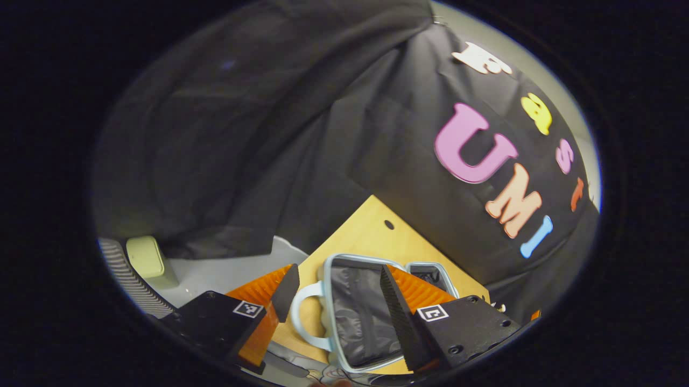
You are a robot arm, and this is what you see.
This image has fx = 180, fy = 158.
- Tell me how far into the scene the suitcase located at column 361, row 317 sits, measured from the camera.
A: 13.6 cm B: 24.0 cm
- B
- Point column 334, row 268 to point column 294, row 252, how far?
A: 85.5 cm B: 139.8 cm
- A
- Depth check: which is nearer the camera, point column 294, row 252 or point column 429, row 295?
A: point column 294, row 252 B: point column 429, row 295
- B
